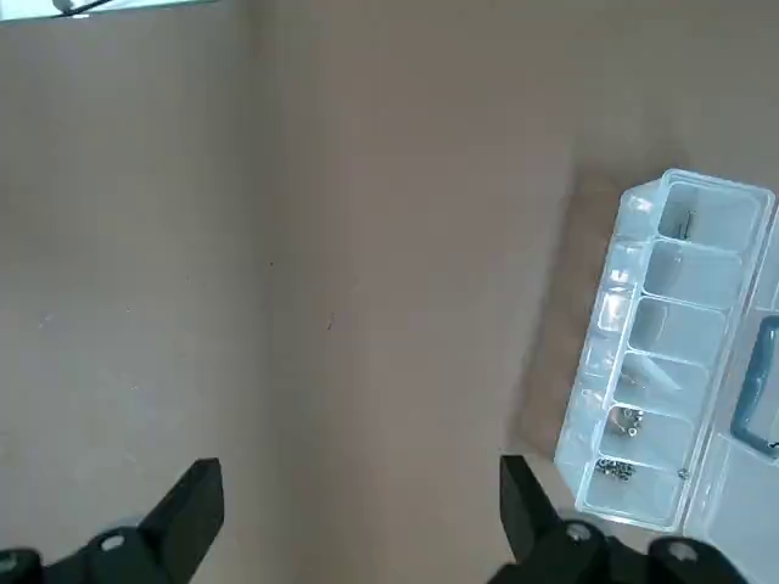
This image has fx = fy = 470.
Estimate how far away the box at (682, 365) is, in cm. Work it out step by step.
Actual size ≈ 35.8 cm
Endpoints: (661, 531), (706, 177)
Apparent size = sqrt((706 - 661)^2 + (531 - 177)^2) = 357 px
Depth = focal length * actual size / apparent size = 470 * 35.8 / 357 = 47.1 cm
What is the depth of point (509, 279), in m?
0.553
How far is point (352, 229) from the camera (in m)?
0.549
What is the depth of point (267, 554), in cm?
59.6
